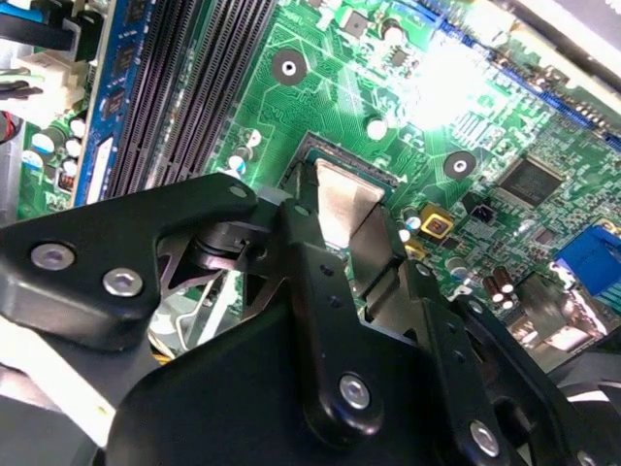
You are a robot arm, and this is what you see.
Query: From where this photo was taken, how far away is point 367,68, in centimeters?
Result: 13.1
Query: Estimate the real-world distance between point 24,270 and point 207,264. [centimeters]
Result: 5.3
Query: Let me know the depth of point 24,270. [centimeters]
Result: 6.0
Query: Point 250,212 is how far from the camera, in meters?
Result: 0.112
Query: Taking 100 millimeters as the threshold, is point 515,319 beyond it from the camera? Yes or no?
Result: Yes
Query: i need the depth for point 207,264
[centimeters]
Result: 11.1
